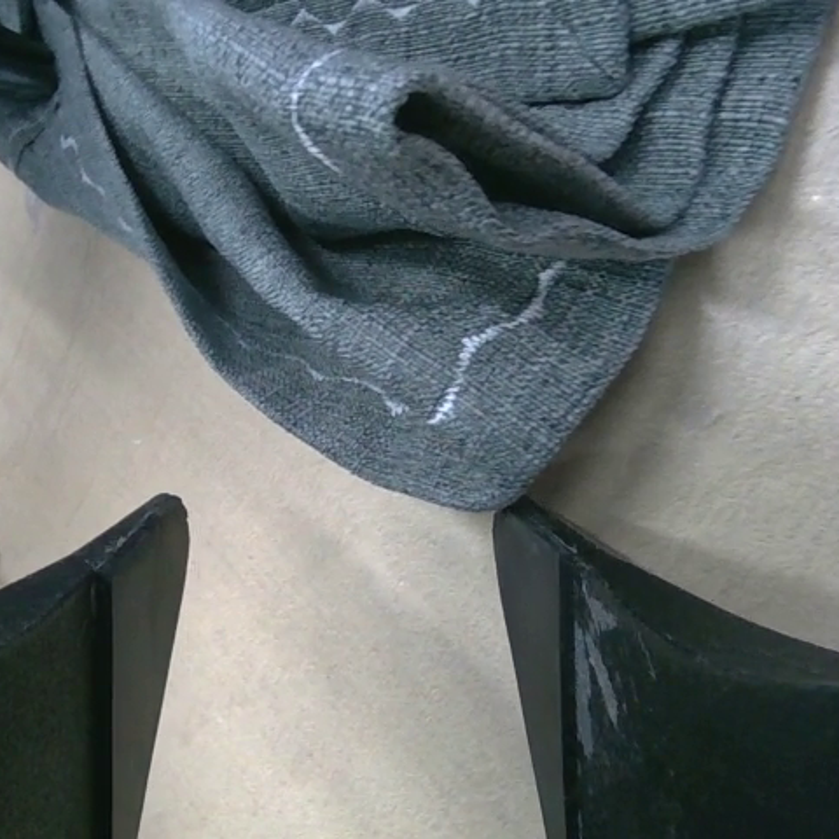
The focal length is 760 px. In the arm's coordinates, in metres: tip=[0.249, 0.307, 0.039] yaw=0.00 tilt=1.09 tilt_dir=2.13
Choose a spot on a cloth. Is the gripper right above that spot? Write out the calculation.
Cloth: pixel (408, 182)
Where the gripper would land: (428, 496)
Error right in the image ≈ 0.035 m (measured parallel to the ground, though from here the point appears left of the landing spot)
Error up in the image ≈ 0.053 m
Image right, in the arm's axes = (cos(yaw), sin(yaw)) = (cos(0.00), sin(0.00)) = (1.000, 0.000)
Image up, in the arm's axes = (-sin(yaw), cos(yaw)) = (0.000, 1.000)
Move = error right × image right + error up × image up = 0.035 × (1.000, 0.000) + 0.053 × (0.000, 1.000) = (0.035, 0.053) m
Target = tip + move = (0.249, 0.307) + (0.035, 0.053) = (0.284, 0.360) m
Length of the move = √(0.035² + 0.053²) = 0.064 m
Lined up (within 0.02 m)? 0.064 ≥ 0.02, so no
